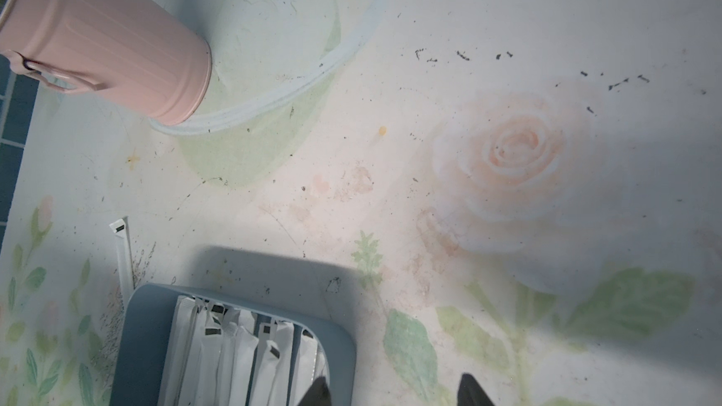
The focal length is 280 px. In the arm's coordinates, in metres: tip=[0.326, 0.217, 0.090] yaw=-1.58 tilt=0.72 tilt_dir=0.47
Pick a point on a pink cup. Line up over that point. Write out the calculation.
Pink cup: pixel (79, 28)
Going straight down, the gripper lands at: (438, 338)
Error right in the image ≈ -0.228 m
Error up in the image ≈ 0.193 m
Image right, in the arm's axes = (cos(yaw), sin(yaw)) = (cos(-1.58), sin(-1.58)) = (-0.009, -1.000)
Image up, in the arm's axes = (-sin(yaw), cos(yaw)) = (1.000, -0.009)
Move = error right · image right + error up · image up = -0.228 · (-0.009, -1.000) + 0.193 · (1.000, -0.009) = (0.195, 0.226) m
Target = tip + move = (0.326, 0.217) + (0.195, 0.226) = (0.521, 0.443) m
Distance to move = √(0.195² + 0.226²) = 0.298 m
Lined up already (within 0.02 m)? 0.298 ≥ 0.02, so no
